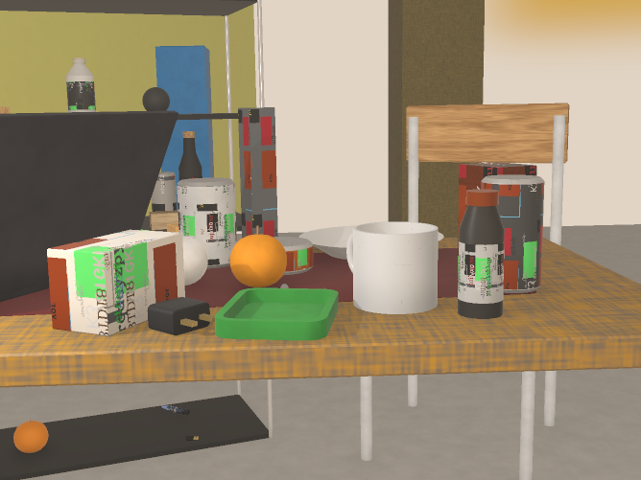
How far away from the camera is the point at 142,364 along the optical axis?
66.7cm

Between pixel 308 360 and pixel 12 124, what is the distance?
0.35 m

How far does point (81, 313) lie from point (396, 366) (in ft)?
0.95

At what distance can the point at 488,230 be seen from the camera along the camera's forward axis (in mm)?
735

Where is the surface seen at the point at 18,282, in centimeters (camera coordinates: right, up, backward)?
(-32.7, -4.6, -85.2)

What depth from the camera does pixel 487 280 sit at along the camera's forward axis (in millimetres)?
742

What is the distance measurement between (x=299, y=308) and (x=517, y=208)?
0.25 m

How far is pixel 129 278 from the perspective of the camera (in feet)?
2.39

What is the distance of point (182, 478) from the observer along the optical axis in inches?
72.40

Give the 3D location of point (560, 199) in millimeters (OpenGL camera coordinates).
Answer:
(610, 102, -2014)

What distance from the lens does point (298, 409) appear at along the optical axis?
88.67 inches

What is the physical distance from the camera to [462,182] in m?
0.98

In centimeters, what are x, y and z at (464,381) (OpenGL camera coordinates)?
(44.9, -44.1, -246.2)

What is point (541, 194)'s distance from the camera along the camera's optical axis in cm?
83.9

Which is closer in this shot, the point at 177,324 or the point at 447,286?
the point at 177,324

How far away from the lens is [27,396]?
2.38 metres

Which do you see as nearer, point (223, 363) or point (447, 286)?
point (223, 363)

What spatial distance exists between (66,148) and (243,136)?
0.35 m

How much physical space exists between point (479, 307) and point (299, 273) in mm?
280

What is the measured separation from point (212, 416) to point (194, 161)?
70.6 cm
